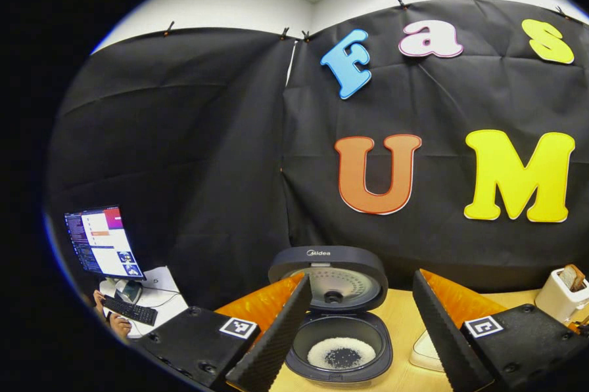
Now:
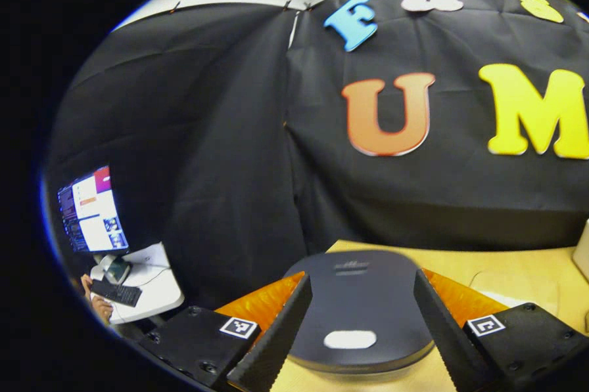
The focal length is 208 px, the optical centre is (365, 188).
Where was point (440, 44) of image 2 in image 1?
[432, 100]
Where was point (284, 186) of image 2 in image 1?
[280, 226]
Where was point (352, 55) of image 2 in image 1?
[346, 104]
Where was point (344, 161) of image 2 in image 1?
[335, 215]
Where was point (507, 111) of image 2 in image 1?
[487, 180]
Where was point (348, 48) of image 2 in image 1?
[342, 96]
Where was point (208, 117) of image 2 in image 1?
[209, 159]
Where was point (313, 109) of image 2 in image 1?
[308, 158]
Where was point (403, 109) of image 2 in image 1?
[390, 172]
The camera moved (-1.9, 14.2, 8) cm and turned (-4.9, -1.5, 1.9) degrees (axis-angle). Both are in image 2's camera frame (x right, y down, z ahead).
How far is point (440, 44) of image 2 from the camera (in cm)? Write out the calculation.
In image 1: (432, 100)
Lens distortion: too large to triangulate
Depth by eye ≈ 44.3 cm
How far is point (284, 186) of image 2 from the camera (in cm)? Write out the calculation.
In image 1: (280, 226)
Lens distortion: too large to triangulate
Depth by eye ≈ 82.6 cm
